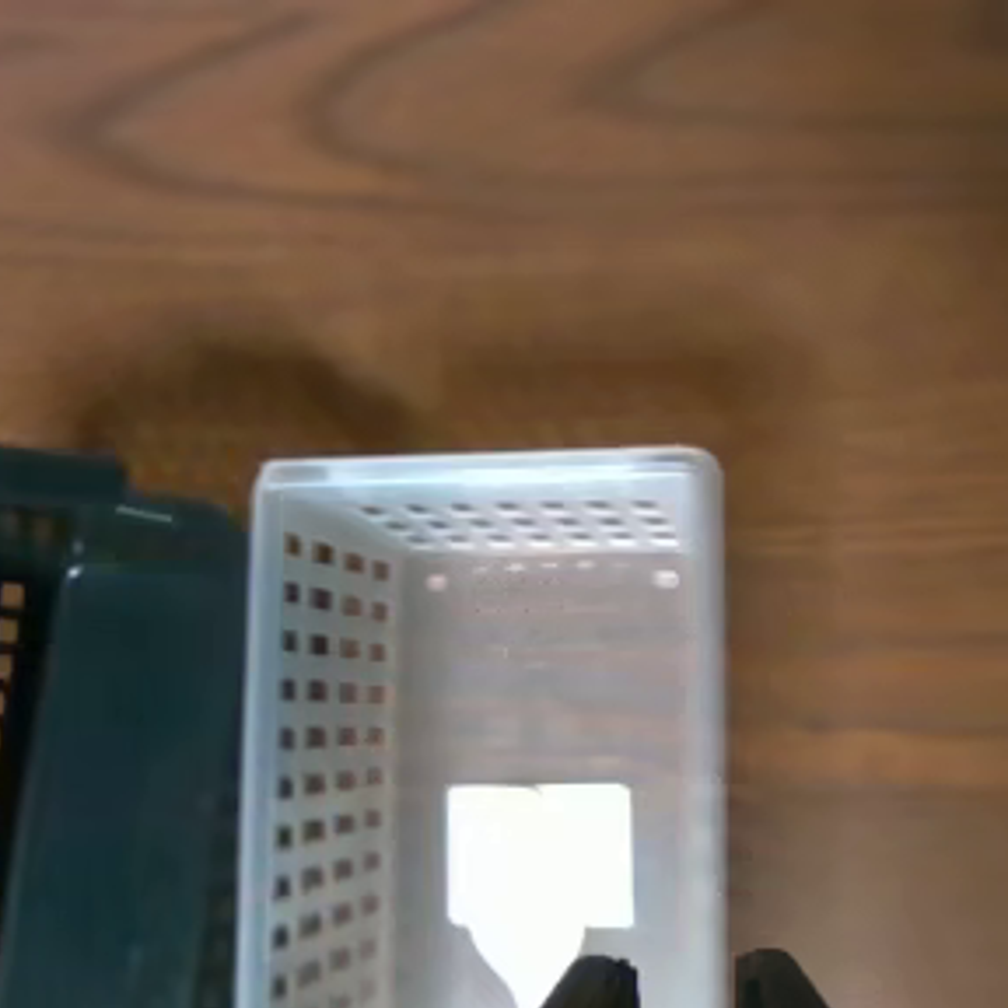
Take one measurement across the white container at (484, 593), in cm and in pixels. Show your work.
Actual span ≈ 14.6 cm
Edges: (243, 854), (722, 854)
Span in the image = 722 - 243 = 479 px
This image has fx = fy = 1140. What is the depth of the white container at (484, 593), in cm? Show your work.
Distance = focal length · actual span / span in the image = 1140 · 14.6 / 479 = 34.7 cm
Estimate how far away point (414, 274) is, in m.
0.40
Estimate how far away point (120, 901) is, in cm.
38.2
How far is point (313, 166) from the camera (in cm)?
40.8
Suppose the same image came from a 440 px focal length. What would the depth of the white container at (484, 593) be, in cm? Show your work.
Distance = focal length · actual span / span in the image = 440 · 14.6 / 479 = 13.4 cm
